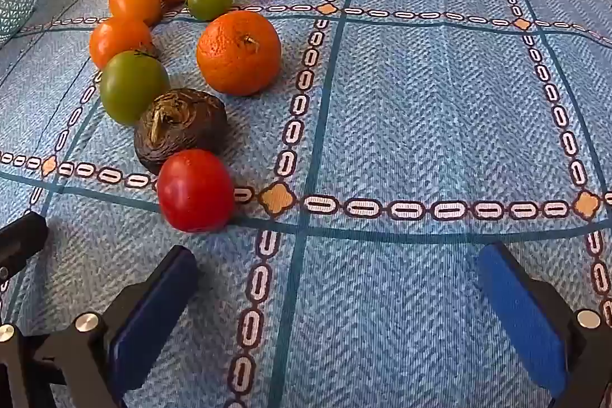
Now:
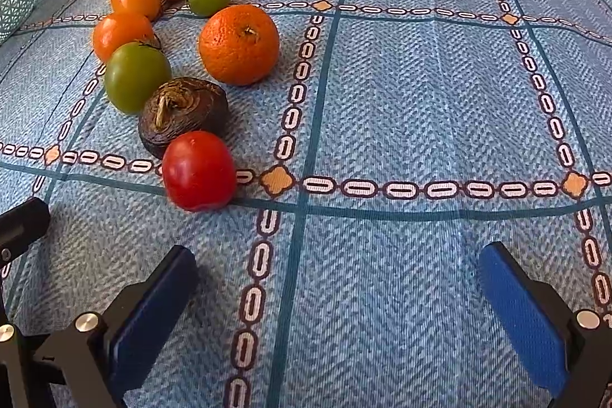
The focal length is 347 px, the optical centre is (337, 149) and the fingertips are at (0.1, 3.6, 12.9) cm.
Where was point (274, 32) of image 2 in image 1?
[276, 39]
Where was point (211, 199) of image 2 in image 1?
[208, 221]
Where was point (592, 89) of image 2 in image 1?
[606, 100]
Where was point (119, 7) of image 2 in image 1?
[117, 11]
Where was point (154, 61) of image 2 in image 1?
[150, 71]
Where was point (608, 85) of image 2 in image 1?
out of view
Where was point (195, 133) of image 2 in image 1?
[191, 151]
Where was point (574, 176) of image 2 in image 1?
[586, 195]
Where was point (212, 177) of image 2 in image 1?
[208, 198]
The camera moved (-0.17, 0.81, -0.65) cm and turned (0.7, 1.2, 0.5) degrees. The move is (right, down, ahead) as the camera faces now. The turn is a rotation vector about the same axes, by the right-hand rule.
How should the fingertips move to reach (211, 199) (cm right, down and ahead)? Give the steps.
In image 1: (208, 221)
Lens distortion: too large to triangulate
Estimated depth ≈ 11.3 cm
Right of the camera ≈ -4.3 cm
Down from the camera ≈ 1.7 cm
Offset = (right, down, depth) − fingertips = (-4.3, 1.7, 11.3) − (0.1, 3.6, 12.9) = (-4.4, -1.9, -1.6) cm
Between the fingers? no
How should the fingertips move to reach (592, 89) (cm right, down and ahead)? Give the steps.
In image 1: (606, 100)
Lens distortion: too large to triangulate
Estimated depth ≈ 15.9 cm
Right of the camera ≈ 14.9 cm
Down from the camera ≈ -3.5 cm
Offset = (right, down, depth) − fingertips = (14.9, -3.5, 15.9) − (0.1, 3.6, 12.9) = (14.8, -7.1, 3.0) cm
Between the fingers? no
